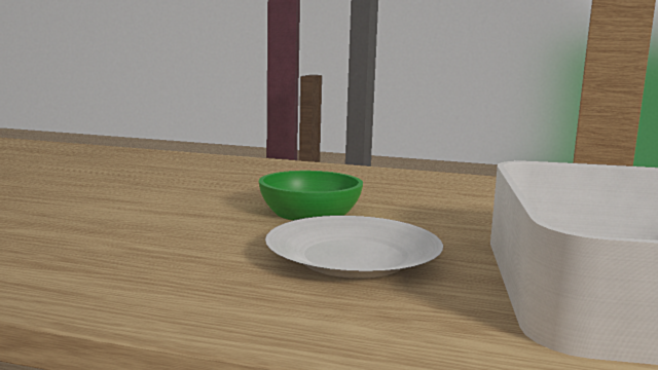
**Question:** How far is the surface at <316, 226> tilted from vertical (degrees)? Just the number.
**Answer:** 68

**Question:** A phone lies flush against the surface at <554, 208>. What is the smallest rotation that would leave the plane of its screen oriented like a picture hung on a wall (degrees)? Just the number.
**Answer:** 0

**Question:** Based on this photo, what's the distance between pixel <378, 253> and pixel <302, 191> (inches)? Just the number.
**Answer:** 4.8

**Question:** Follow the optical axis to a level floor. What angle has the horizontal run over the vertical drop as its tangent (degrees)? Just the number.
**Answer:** 77

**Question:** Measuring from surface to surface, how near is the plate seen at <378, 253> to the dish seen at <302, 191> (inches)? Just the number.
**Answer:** 1.0

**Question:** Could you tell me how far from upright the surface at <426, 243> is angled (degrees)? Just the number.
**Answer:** 68

